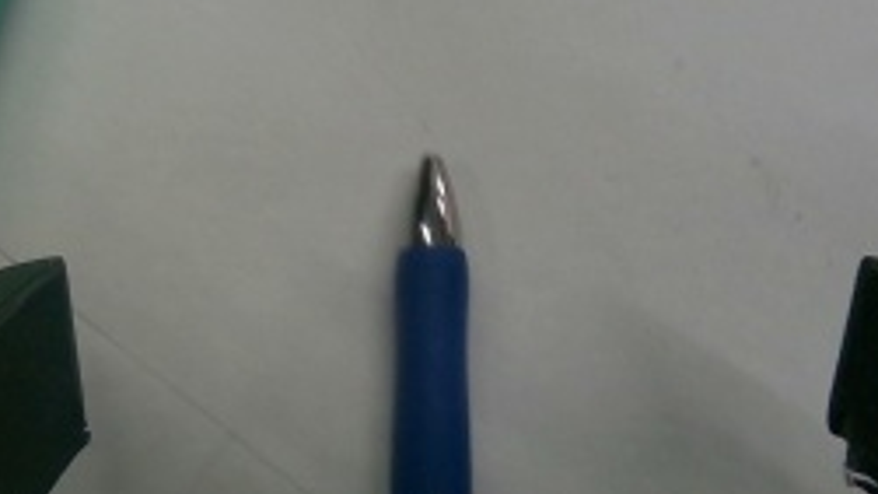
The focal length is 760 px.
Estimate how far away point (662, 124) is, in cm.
13.2
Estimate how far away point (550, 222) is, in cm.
12.8
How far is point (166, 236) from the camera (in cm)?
12.9
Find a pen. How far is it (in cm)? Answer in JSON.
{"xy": [432, 457], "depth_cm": 10.8}
